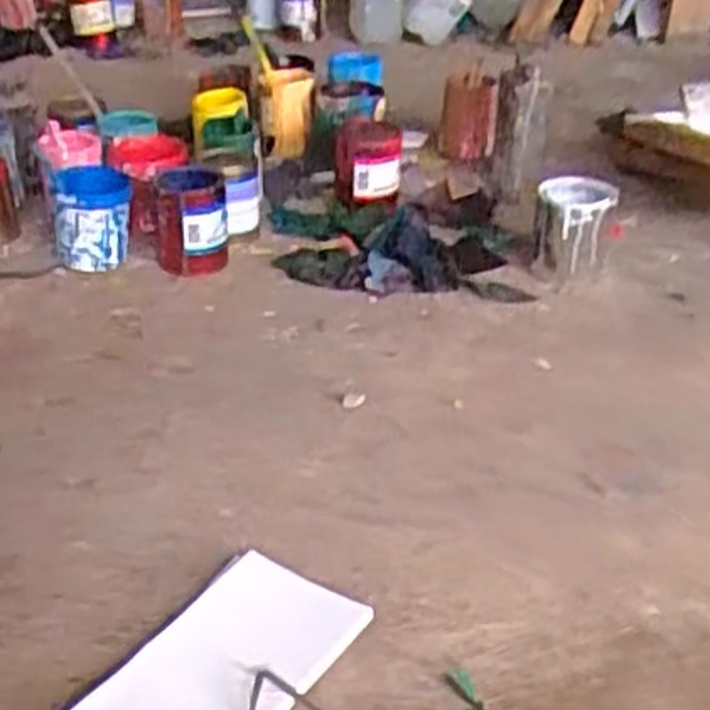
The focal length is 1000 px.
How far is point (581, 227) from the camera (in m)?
1.407
